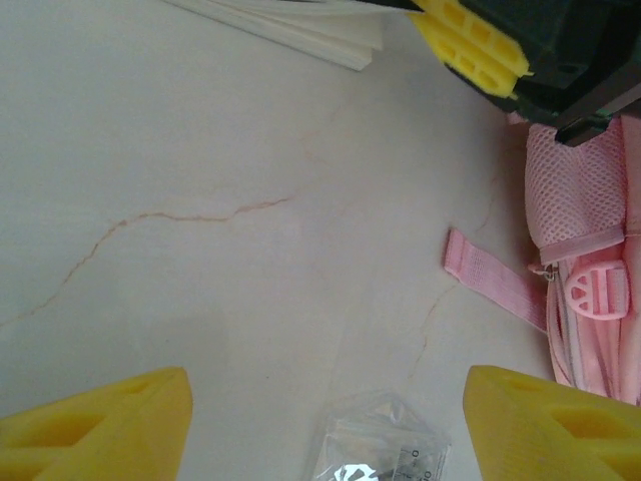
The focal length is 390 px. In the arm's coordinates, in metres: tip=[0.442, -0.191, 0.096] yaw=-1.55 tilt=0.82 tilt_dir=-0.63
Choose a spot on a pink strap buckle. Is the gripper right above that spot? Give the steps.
Pink strap buckle: pixel (597, 290)
Spot straight below the gripper: (228, 352)
Gap right in the picture: about 0.197 m
Gap up in the picture: about 0.024 m
Picture right, in the arm's axes = (cos(yaw), sin(yaw)) = (cos(-1.55), sin(-1.55)) = (0.021, -1.000)
Picture up, in the arm's axes = (-sin(yaw), cos(yaw)) = (1.000, 0.021)
Move = gap right * picture right + gap up * picture up = 0.197 * (0.021, -1.000) + 0.024 * (1.000, 0.021) = (0.028, -0.196) m
New position = tip + move = (0.442, -0.191) + (0.028, -0.196) = (0.470, -0.387) m
Distance to move = sqrt(0.028^2 + (-0.196)^2) = 0.198 m
Lined up (within 0.02 m)? 0.198 >= 0.02, so no
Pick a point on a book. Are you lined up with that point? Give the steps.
Book: pixel (339, 32)
Spot straight below the gripper: (228, 352)
Gap right in the picture: about 0.046 m
Gap up in the picture: about 0.149 m
Picture right, in the arm's axes = (cos(yaw), sin(yaw)) = (cos(-1.55), sin(-1.55)) = (0.021, -1.000)
Picture up, in the arm's axes = (-sin(yaw), cos(yaw)) = (1.000, 0.021)
Move = gap right * picture right + gap up * picture up = 0.046 * (0.021, -1.000) + 0.149 * (1.000, 0.021) = (0.150, -0.043) m
New position = tip + move = (0.442, -0.191) + (0.150, -0.043) = (0.592, -0.234) m
Distance to move = sqrt(0.150^2 + (-0.043)^2) = 0.156 m
Lined up (within 0.02 m)? 0.156 >= 0.02, so no
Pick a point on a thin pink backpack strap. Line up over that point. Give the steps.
Thin pink backpack strap: pixel (479, 271)
Spot straight below the gripper: (228, 352)
Gap right in the picture: about 0.153 m
Gap up in the picture: about 0.037 m
Picture right, in the arm's axes = (cos(yaw), sin(yaw)) = (cos(-1.55), sin(-1.55)) = (0.021, -1.000)
Picture up, in the arm's axes = (-sin(yaw), cos(yaw)) = (1.000, 0.021)
Move = gap right * picture right + gap up * picture up = 0.153 * (0.021, -1.000) + 0.037 * (1.000, 0.021) = (0.040, -0.152) m
New position = tip + move = (0.442, -0.191) + (0.040, -0.152) = (0.482, -0.343) m
Distance to move = sqrt(0.040^2 + (-0.152)^2) = 0.157 m
Lined up before moving (within 0.02 m)? 0.157 >= 0.02, so no
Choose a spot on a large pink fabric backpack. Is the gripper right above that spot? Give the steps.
Large pink fabric backpack: pixel (582, 189)
Spot straight below the gripper: (228, 352)
Gap right in the picture: about 0.191 m
Gap up in the picture: about 0.081 m
Picture right, in the arm's axes = (cos(yaw), sin(yaw)) = (cos(-1.55), sin(-1.55)) = (0.021, -1.000)
Picture up, in the arm's axes = (-sin(yaw), cos(yaw)) = (1.000, 0.021)
Move = gap right * picture right + gap up * picture up = 0.191 * (0.021, -1.000) + 0.081 * (1.000, 0.021) = (0.085, -0.189) m
New position = tip + move = (0.442, -0.191) + (0.085, -0.189) = (0.527, -0.380) m
Distance to move = sqrt(0.085^2 + (-0.189)^2) = 0.207 m
Lined up (within 0.02 m)? 0.207 >= 0.02, so no
